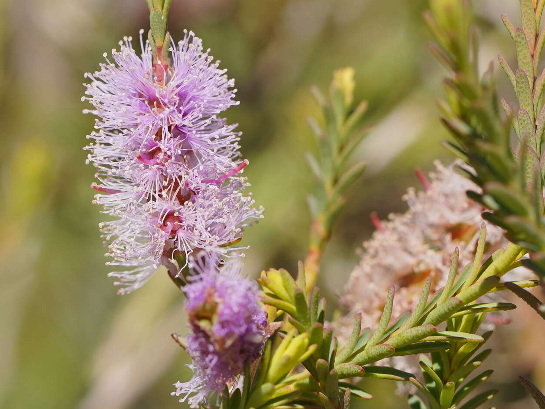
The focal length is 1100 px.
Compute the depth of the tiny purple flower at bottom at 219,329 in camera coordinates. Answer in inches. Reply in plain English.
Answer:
4.3 inches or so.
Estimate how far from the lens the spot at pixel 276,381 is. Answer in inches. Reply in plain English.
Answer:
It's about 4.6 inches away.
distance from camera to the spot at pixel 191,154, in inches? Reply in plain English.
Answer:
The spot at pixel 191,154 sits about 4.9 inches away.
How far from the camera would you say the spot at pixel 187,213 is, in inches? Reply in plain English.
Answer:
Depth: 4.7 inches.
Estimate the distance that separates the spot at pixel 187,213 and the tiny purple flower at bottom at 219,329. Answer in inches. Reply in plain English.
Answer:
~0.6 inches
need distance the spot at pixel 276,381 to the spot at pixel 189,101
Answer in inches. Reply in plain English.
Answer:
It comes to 1.2 inches.
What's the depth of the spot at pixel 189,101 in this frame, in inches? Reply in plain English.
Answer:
It's about 4.8 inches away.
